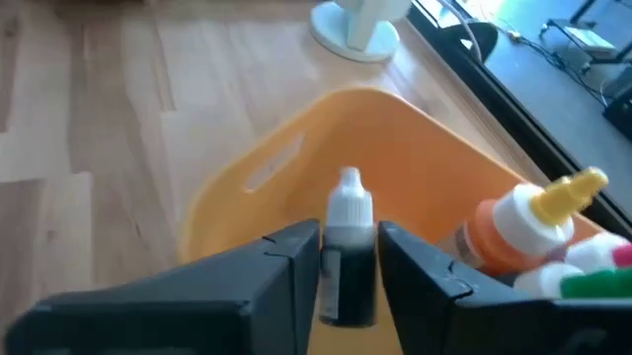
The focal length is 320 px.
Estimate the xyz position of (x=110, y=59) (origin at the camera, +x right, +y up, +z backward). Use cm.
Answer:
(-17.0, 9.5, -25.3)

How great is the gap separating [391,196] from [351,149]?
0.139 feet

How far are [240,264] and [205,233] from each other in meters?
0.067

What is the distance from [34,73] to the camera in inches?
8.96

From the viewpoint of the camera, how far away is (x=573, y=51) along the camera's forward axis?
245.8 cm

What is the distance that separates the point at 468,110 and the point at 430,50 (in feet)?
0.341

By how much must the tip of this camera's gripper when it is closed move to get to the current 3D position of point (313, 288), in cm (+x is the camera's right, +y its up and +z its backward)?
(-1.3, -1.1, 2.3)

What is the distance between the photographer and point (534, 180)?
0.293 meters

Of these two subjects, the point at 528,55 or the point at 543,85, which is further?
the point at 528,55

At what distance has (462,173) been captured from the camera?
17.9 cm

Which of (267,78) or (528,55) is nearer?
(267,78)

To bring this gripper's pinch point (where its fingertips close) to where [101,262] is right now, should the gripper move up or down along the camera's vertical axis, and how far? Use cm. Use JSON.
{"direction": "down", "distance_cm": 2.6}

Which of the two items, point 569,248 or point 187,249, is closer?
point 187,249

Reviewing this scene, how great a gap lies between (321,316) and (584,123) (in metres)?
2.625

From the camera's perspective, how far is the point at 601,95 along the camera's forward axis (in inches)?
91.34

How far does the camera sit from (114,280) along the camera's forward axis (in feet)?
0.542

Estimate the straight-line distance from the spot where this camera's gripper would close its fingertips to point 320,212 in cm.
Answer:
10.1

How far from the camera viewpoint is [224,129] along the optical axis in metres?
0.241

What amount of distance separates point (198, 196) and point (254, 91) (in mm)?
176

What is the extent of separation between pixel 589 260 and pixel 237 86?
0.255 m

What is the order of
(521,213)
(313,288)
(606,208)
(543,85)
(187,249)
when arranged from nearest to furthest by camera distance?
(313,288) < (187,249) < (521,213) < (606,208) < (543,85)

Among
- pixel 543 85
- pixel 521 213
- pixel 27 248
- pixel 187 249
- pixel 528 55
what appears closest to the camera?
pixel 187 249

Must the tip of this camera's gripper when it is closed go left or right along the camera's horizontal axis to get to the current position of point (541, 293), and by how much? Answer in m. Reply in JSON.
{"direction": "right", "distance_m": 0.066}

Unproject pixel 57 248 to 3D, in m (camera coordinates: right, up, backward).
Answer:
(-0.140, -0.037, -0.167)

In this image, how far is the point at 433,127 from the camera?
177 millimetres

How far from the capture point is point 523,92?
2108 mm

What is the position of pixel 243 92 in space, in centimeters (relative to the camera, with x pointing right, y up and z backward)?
(-6.6, 7.3, -26.9)
